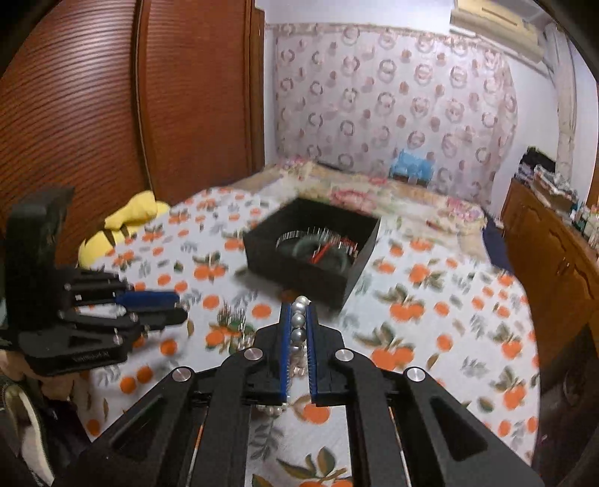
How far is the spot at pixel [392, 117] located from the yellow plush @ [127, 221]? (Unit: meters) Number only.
2.02
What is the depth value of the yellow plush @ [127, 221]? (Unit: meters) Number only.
0.57
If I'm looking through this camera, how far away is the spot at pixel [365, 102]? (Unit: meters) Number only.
1.64
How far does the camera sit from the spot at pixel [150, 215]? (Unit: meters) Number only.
0.61
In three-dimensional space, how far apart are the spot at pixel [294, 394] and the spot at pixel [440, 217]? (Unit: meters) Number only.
1.16
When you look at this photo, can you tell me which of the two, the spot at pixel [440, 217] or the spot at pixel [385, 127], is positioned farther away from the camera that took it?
spot at pixel [385, 127]
